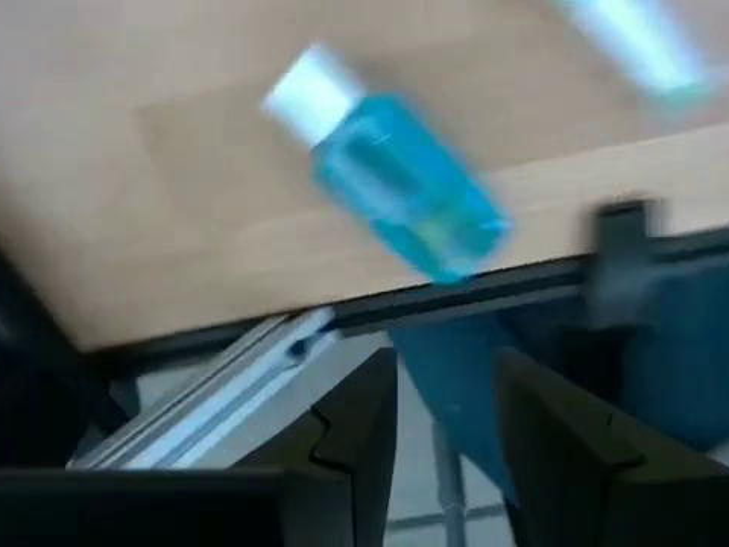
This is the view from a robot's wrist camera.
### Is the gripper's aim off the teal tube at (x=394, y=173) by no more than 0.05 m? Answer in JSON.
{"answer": true}

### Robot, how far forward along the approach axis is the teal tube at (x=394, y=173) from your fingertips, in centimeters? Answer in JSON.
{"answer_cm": 6.4}

